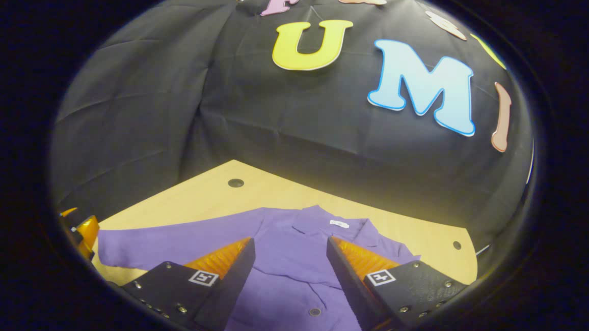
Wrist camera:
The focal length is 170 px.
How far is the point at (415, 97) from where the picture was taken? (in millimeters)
Roughly 338 millimeters from the viewpoint.

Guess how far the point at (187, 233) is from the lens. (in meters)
The point at (187, 233) sits about 0.282 meters away.

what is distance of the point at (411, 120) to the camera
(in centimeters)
37.0 centimeters, roughly.

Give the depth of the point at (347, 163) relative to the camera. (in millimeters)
The camera is 513 millimeters from the point at (347, 163).

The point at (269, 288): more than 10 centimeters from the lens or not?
Yes.

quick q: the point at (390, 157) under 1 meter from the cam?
Yes.

